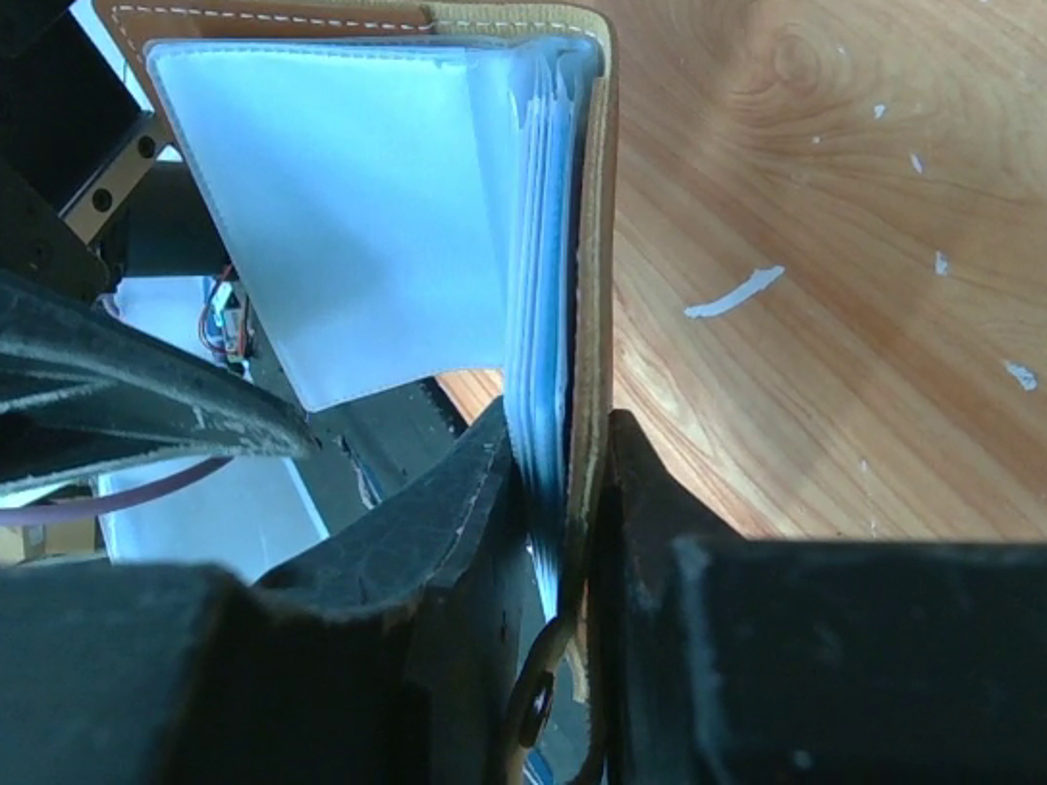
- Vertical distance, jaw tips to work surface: 68mm.
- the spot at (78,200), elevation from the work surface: 124mm.
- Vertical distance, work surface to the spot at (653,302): 0mm.
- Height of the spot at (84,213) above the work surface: 123mm.
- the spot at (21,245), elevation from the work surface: 138mm.
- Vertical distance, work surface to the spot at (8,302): 145mm.
